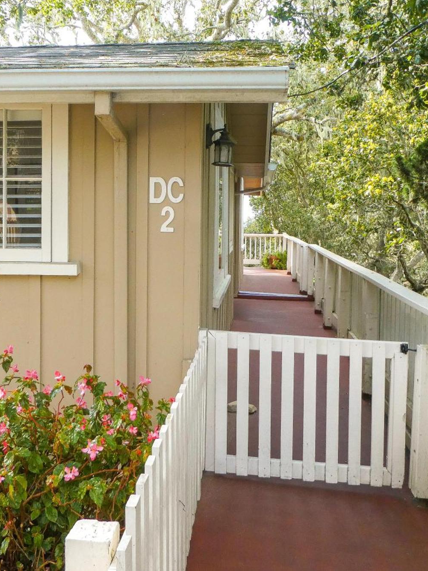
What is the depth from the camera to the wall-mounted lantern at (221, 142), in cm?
353.5
